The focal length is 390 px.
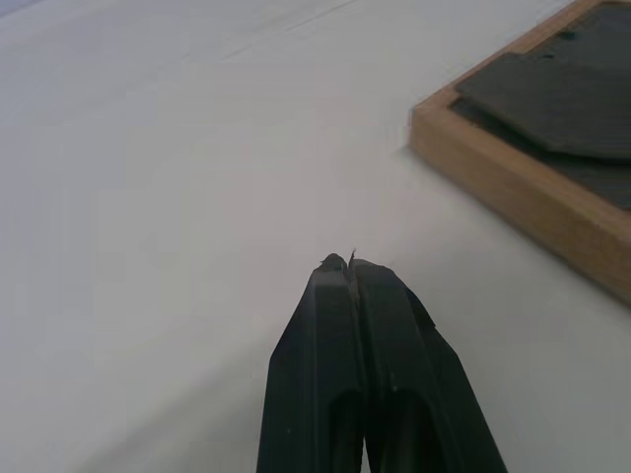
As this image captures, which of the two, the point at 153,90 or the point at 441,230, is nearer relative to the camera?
the point at 441,230

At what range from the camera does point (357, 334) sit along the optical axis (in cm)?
6.6

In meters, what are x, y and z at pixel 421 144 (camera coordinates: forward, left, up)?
(0.151, -0.041, 0.036)

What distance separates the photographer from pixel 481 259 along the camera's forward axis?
12.7cm

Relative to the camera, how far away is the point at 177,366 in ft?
0.389

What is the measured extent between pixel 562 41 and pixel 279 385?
7.75 inches

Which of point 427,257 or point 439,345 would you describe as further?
point 427,257

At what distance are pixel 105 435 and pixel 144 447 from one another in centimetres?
1.3

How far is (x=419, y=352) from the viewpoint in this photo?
0.062m

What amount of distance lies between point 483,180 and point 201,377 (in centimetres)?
11.1

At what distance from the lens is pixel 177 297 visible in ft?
0.434

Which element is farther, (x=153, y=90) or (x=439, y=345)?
(x=153, y=90)

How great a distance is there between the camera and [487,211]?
137 mm

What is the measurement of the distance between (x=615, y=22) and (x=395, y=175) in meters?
0.135

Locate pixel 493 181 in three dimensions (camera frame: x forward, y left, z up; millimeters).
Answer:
(130, -59, 19)

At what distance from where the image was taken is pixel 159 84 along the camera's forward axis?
21.4 cm

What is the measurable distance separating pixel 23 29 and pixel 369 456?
35.1cm

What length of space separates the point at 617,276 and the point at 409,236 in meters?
0.060

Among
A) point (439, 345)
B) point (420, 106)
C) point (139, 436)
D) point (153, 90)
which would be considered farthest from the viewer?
point (153, 90)

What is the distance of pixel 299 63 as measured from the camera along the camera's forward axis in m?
0.208

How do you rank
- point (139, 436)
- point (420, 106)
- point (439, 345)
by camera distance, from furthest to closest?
point (420, 106) → point (139, 436) → point (439, 345)

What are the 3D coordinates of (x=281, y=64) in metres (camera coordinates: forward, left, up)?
(0.210, 0.018, 0.094)

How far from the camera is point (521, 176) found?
0.120 meters
